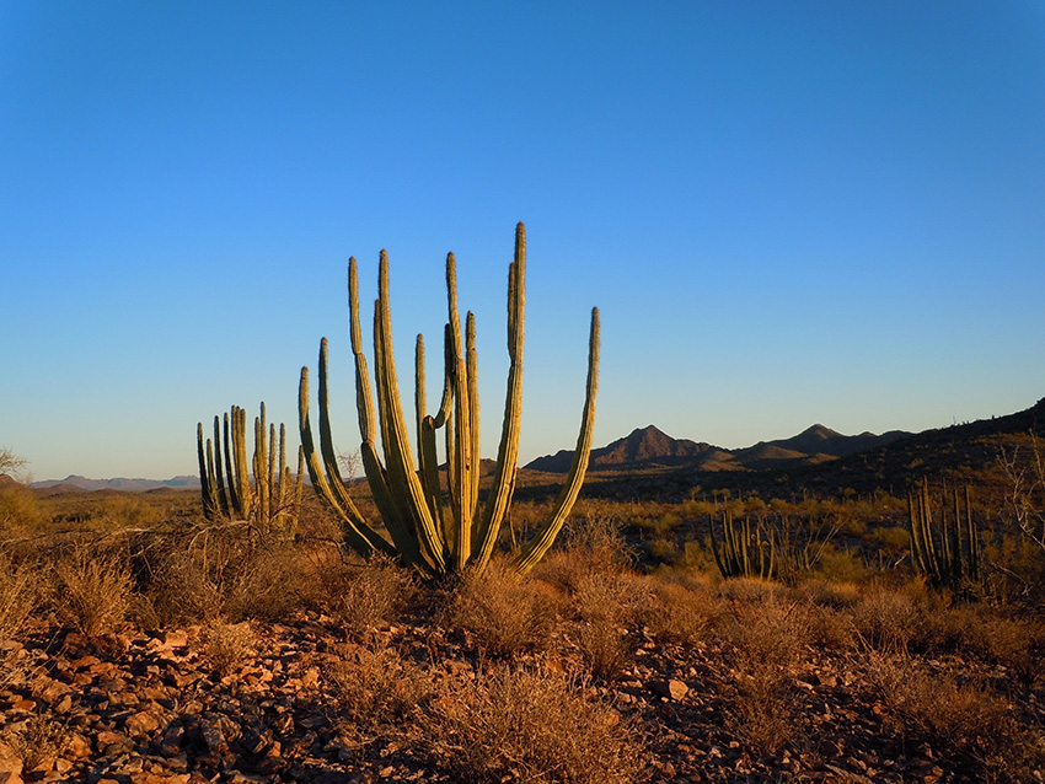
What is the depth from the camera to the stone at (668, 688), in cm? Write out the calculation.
Edge pixels: (650, 682), (687, 694)
True span across the line of sight ≈ 34.0 cm
Span in the image = √((687 − 650)² + (694 − 682)²) = 39 px
Focal length ≈ 690 px
Distance = focal length × true span / span in the image = 690 × 34.0 / 39 = 601.5 cm
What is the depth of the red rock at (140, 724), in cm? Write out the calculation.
Edge pixels: (125, 729), (156, 718)
True span across the line of sight ≈ 20.1 cm
Span in the image = √((156 − 125)² + (729 − 718)²) = 33 px
Distance = focal length × true span / span in the image = 690 × 20.1 / 33 = 420.3 cm
